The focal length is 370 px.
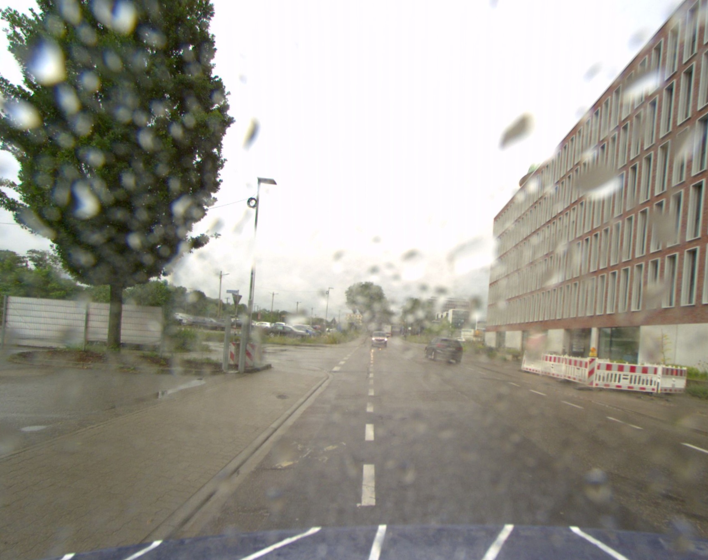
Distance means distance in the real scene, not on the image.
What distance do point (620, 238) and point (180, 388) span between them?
2854 cm

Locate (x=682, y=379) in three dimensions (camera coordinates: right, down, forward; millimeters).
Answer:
(12440, 3707, 12795)

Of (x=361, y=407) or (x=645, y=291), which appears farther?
(x=645, y=291)

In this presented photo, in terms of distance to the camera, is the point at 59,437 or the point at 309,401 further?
the point at 309,401

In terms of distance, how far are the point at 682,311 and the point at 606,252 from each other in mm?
9183

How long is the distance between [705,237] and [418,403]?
62.6 feet

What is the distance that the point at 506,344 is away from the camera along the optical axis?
45051 millimetres

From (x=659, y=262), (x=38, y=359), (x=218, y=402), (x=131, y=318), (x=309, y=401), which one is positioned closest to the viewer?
(x=218, y=402)

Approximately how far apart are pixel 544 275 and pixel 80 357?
3786cm

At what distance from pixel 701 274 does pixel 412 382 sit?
16.8 m

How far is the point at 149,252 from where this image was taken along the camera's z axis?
1180 cm

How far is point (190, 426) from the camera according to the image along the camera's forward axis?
5702 mm

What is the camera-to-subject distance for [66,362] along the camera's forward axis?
10555 millimetres

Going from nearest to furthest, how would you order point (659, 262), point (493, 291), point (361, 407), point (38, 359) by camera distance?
point (361, 407), point (38, 359), point (659, 262), point (493, 291)

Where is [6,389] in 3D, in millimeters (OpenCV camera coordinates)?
(-6705, 2179, 7607)

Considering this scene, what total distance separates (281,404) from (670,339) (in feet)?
70.5

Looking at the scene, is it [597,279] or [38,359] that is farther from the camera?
[597,279]

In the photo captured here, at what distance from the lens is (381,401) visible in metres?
8.40

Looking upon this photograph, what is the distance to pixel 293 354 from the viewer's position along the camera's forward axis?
2340cm

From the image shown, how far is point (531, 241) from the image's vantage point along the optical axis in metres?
42.3

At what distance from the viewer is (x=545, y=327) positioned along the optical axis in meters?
35.8

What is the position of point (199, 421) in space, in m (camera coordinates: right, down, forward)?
(-2.50, 2.32, 6.05)

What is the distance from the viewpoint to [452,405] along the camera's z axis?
7781 mm
